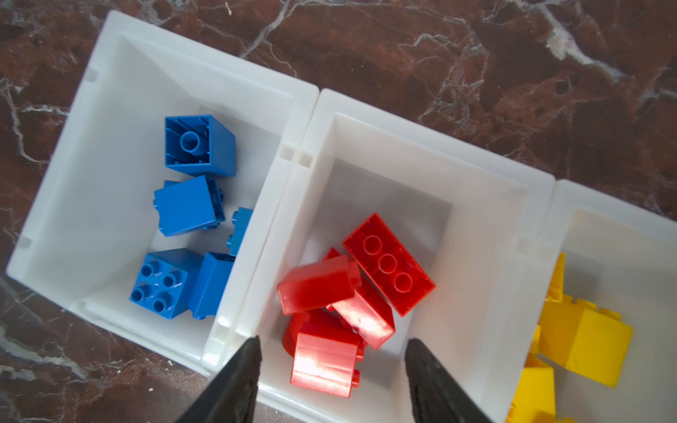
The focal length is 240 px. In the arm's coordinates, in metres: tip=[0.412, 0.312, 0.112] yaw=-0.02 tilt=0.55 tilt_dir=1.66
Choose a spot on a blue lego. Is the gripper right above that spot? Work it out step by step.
Blue lego: at (198, 140)
Going straight down, the gripper lands at: (334, 301)
Gap right in the image ~ -0.089 m
Gap up in the image ~ 0.100 m
Image right, in the arm's axes = (cos(yaw), sin(yaw)) = (cos(-0.02), sin(-0.02)) = (1.000, -0.020)
Image up, in the arm's axes = (-sin(yaw), cos(yaw)) = (0.020, 1.000)
Move = gap right * image right + gap up * image up = -0.089 * (1.000, -0.020) + 0.100 * (0.020, 1.000) = (-0.087, 0.102) m
Target = tip + move = (0.412, 0.312) + (-0.087, 0.102) = (0.325, 0.414) m
Length of the move = sqrt((-0.087)**2 + 0.102**2) = 0.134 m
Lined up (within 0.02 m)? 0.134 >= 0.02, so no
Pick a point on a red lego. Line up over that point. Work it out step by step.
Red lego: at (403, 282)
Going straight down, the gripper lands at: (334, 301)
Gap right in the image ~ 0.049 m
Gap up in the image ~ 0.009 m
Image right, in the arm's axes = (cos(yaw), sin(yaw)) = (cos(-0.02), sin(-0.02)) = (1.000, -0.020)
Image up, in the arm's axes = (-sin(yaw), cos(yaw)) = (0.020, 1.000)
Move = gap right * image right + gap up * image up = 0.049 * (1.000, -0.020) + 0.009 * (0.020, 1.000) = (0.049, 0.008) m
Target = tip + move = (0.412, 0.312) + (0.049, 0.008) = (0.461, 0.320) m
Length of the move = sqrt(0.049**2 + 0.008**2) = 0.050 m
Lined up already (within 0.02 m)? 0.050 >= 0.02, so no
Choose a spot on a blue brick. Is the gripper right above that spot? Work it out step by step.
Blue brick: at (170, 269)
Going straight down, the gripper lands at: (334, 301)
Gap right in the image ~ -0.107 m
Gap up in the image ~ 0.020 m
Image right, in the arm's axes = (cos(yaw), sin(yaw)) = (cos(-0.02), sin(-0.02)) = (1.000, -0.020)
Image up, in the arm's axes = (-sin(yaw), cos(yaw)) = (0.020, 1.000)
Move = gap right * image right + gap up * image up = -0.107 * (1.000, -0.020) + 0.020 * (0.020, 1.000) = (-0.107, 0.022) m
Target = tip + move = (0.412, 0.312) + (-0.107, 0.022) = (0.305, 0.334) m
Length of the move = sqrt((-0.107)**2 + 0.022**2) = 0.109 m
Lined up (within 0.02 m)? 0.109 >= 0.02, so no
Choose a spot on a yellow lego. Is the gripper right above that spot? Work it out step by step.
Yellow lego: at (586, 337)
Going straight down, the gripper lands at: (334, 301)
Gap right in the image ~ 0.160 m
Gap up in the image ~ -0.019 m
Image right, in the arm's axes = (cos(yaw), sin(yaw)) = (cos(-0.02), sin(-0.02)) = (1.000, -0.020)
Image up, in the arm's axes = (-sin(yaw), cos(yaw)) = (0.020, 1.000)
Move = gap right * image right + gap up * image up = 0.160 * (1.000, -0.020) + (-0.019) * (0.020, 1.000) = (0.160, -0.022) m
Target = tip + move = (0.412, 0.312) + (0.160, -0.022) = (0.572, 0.290) m
Length of the move = sqrt(0.160**2 + (-0.022)**2) = 0.162 m
Lined up (within 0.02 m)? 0.162 >= 0.02, so no
